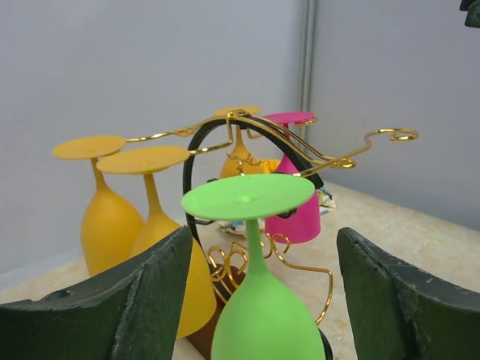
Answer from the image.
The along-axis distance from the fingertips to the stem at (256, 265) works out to 0.9 centimeters.
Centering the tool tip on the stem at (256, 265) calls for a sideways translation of 0.5 centimeters left.
